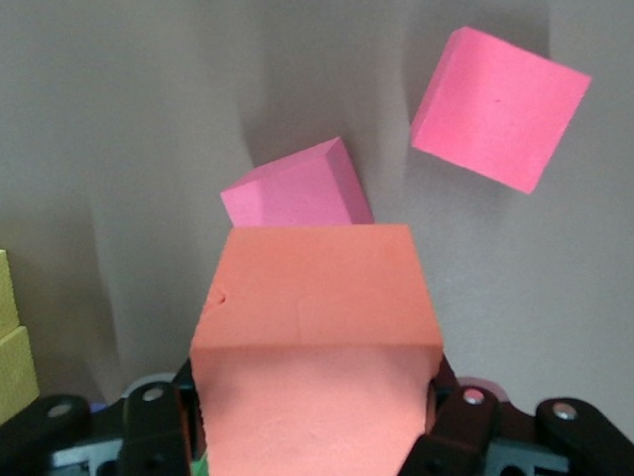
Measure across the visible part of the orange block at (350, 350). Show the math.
Physical size ≈ 6.0 cm
Edge pixels: (192, 350), (441, 350)
Apparent size = 441 - 192 = 249 px
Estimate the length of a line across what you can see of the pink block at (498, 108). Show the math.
Physical size ≈ 5.8 cm
Edge pixels: (473, 170), (523, 49)
Apparent size = sqrt((523 - 473)^2 + (170 - 49)^2) = 131 px
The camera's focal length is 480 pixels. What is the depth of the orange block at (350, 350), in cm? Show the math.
Depth = focal length * physical size / apparent size = 480 * 6.0 / 249 = 11.6 cm
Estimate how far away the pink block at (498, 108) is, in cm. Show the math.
Depth = focal length * physical size / apparent size = 480 * 5.8 / 131 = 21.3 cm
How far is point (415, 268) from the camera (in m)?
0.142
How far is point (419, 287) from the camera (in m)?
0.134
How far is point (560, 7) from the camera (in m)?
0.259
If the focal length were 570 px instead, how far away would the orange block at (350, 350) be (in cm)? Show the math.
Depth = focal length * physical size / apparent size = 570 * 6.0 / 249 = 13.7 cm
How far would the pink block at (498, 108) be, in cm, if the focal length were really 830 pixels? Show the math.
Depth = focal length * physical size / apparent size = 830 * 5.8 / 131 = 36.7 cm
